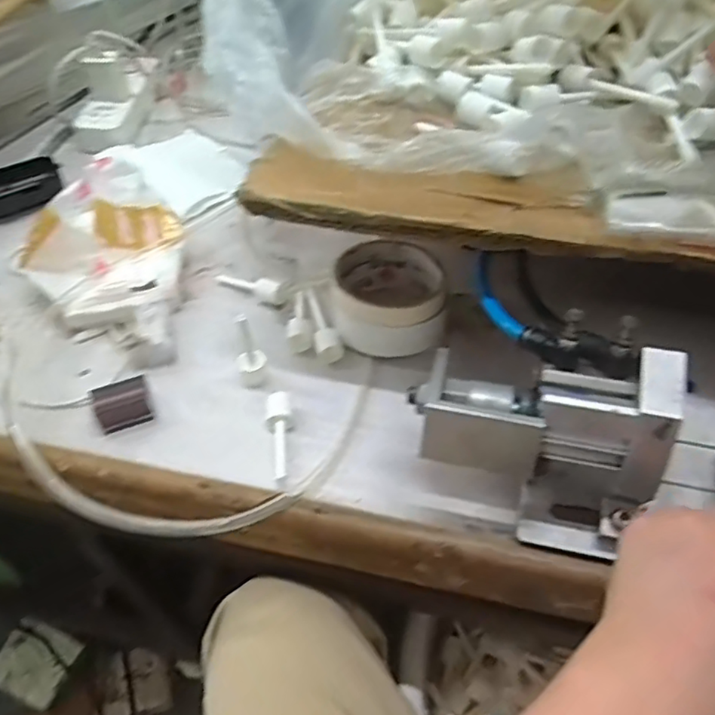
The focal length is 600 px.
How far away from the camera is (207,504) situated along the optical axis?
372 millimetres

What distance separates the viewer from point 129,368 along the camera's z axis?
0.443m

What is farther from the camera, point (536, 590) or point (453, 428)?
point (536, 590)

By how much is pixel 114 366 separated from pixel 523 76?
0.354 metres

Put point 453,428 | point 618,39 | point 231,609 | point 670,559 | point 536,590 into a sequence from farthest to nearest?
1. point 618,39
2. point 231,609
3. point 536,590
4. point 453,428
5. point 670,559

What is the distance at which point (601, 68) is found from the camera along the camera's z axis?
1.412 feet

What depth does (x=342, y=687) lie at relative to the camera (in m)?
0.355

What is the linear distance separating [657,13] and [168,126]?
0.502 meters

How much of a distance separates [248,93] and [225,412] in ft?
0.704

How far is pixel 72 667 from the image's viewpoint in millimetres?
900

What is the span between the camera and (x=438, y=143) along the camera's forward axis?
329 mm

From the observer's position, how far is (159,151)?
0.647 meters

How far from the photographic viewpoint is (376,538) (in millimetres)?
357

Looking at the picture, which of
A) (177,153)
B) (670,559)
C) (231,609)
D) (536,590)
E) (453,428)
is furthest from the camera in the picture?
(177,153)

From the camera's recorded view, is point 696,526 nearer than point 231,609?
Yes

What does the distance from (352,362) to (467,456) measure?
15.1cm

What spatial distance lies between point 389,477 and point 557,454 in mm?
115

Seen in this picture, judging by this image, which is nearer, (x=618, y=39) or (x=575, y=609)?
(x=575, y=609)

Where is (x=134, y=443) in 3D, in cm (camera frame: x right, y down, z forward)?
(-15.3, 5.9, 40.8)

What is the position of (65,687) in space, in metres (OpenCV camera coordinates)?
(-0.438, 0.495, 0.893)

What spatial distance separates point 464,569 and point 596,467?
0.332 ft

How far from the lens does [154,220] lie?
510 mm

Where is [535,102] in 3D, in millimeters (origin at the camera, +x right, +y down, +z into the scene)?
(117, -168, 391)
